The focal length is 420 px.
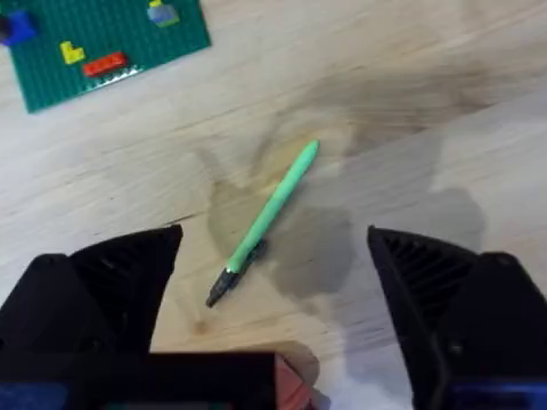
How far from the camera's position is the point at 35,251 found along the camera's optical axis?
1.135ft

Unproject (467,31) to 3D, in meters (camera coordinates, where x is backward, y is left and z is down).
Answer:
(-0.276, -0.129, -0.116)

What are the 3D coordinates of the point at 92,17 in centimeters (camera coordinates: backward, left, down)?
(-31.6, 13.8, -14.4)

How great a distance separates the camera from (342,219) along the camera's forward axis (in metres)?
0.30

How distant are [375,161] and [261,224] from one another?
0.09 m

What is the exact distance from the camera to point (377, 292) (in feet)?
0.99

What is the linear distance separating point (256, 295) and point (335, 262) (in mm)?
65

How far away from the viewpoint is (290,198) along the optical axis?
1.005 feet

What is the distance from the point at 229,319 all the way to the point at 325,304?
0.244 feet

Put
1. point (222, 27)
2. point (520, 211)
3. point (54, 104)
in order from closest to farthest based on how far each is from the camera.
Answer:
point (520, 211) → point (222, 27) → point (54, 104)

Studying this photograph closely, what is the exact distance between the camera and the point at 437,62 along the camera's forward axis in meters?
0.28

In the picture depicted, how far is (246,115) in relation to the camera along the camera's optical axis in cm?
30.7

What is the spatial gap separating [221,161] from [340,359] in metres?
0.17

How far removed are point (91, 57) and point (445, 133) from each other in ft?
0.88

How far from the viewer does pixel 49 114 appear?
33.5 centimetres

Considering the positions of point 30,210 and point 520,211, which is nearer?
point 520,211

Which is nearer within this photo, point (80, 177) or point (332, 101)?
point (332, 101)

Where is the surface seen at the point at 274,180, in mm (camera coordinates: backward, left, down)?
(-307, 0, -18)

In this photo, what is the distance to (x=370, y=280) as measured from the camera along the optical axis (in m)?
0.30

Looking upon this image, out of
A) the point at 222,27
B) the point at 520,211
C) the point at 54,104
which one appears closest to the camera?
the point at 520,211

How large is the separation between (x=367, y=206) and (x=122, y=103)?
0.20 m

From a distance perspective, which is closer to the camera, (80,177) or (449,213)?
(449,213)

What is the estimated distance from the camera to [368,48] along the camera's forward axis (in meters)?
0.29
